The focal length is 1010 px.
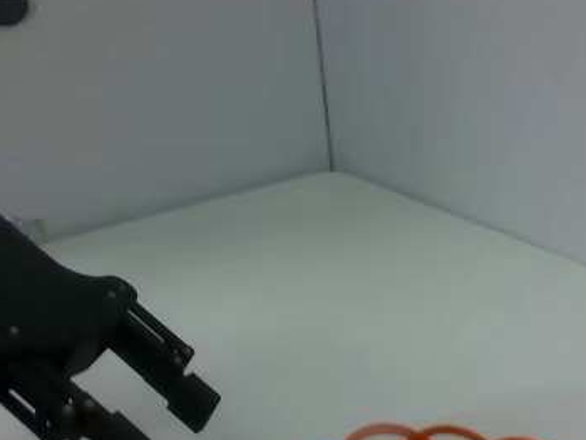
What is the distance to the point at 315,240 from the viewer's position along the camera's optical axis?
773 mm

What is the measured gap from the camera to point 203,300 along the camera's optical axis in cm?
68.4

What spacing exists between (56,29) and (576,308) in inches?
17.93

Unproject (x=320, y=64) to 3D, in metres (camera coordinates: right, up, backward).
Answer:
(0.025, 0.139, -0.913)

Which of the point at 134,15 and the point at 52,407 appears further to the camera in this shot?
the point at 134,15

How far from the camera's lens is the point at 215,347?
24.09 inches

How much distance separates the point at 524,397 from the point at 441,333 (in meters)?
0.089

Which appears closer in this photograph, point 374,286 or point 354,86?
point 374,286

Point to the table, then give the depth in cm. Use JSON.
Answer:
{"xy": [313, 288], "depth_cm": 68.3}

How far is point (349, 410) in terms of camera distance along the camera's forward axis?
51.9 centimetres

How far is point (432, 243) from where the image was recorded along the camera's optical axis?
735 millimetres

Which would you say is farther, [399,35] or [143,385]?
[399,35]

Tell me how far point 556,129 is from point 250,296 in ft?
0.743

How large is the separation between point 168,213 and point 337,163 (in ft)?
0.541

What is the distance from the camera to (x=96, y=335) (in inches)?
16.36

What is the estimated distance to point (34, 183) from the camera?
82.8 centimetres

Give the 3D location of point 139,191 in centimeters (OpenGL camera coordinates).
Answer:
(-13.2, 2.5, -87.0)

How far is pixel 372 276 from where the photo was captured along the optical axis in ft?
2.261
